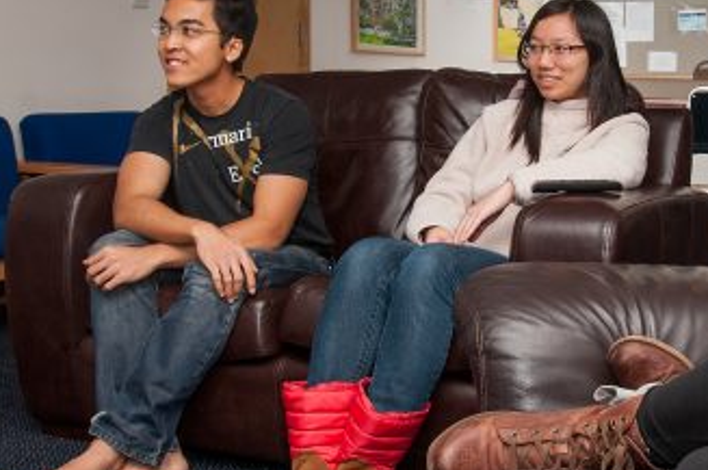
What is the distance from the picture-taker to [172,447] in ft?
7.31

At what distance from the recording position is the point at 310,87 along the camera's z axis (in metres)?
2.83

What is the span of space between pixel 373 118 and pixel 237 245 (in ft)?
2.43

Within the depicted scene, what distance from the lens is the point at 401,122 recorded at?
2.71 m

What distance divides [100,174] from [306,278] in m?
0.56

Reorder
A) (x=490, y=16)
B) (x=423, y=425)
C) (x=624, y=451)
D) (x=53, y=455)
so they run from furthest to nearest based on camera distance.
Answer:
1. (x=490, y=16)
2. (x=53, y=455)
3. (x=423, y=425)
4. (x=624, y=451)

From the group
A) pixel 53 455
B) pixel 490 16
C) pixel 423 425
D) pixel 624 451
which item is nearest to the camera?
pixel 624 451

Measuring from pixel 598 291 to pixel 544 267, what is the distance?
0.38ft

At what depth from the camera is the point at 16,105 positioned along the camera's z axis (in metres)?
4.33

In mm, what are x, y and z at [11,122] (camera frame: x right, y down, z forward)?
(-1349, -462, 4336)

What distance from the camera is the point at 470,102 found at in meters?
2.70

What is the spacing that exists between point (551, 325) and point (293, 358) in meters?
0.86

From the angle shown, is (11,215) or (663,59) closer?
(11,215)

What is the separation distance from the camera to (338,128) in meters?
2.75

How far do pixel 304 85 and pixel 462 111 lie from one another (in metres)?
0.46

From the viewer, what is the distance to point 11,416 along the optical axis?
2.79 meters

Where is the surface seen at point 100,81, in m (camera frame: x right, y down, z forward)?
(-1.08, -0.68, 4.63)

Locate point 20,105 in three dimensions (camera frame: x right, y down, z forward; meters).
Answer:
(-1.32, -0.53, 4.35)

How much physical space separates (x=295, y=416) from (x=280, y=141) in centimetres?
62

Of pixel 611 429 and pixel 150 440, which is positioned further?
pixel 150 440

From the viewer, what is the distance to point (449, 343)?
6.31ft

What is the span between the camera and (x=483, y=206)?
2296mm

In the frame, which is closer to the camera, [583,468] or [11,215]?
[583,468]
